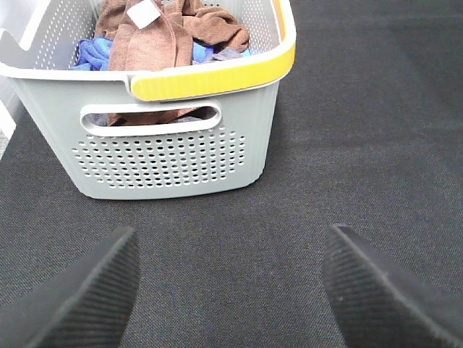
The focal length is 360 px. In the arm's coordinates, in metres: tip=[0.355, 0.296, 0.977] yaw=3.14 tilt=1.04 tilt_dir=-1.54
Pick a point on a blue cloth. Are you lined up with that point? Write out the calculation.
Blue cloth: at (90, 53)
Spot straight below the gripper: below the image
Offset right in the image: about -0.189 m
Offset up in the image: about 0.360 m
Image right, in the arm's axes = (cos(yaw), sin(yaw)) = (cos(3.14), sin(3.14)) = (-1.000, 0.002)
Image up, in the arm's axes = (-sin(yaw), cos(yaw)) = (-0.002, -1.000)
Move = offset right * image right + offset up * image up = -0.189 * (-1.000, 0.002) + 0.360 * (-0.002, -1.000) = (0.188, -0.360) m
Goal = tip + move = (0.355, 0.296) + (0.188, -0.360) = (0.543, -0.064) m
Distance to move = sqrt(0.188^2 + (-0.360)^2) = 0.406 m
Lined up (within 0.02 m)? 0.406 >= 0.02, so no
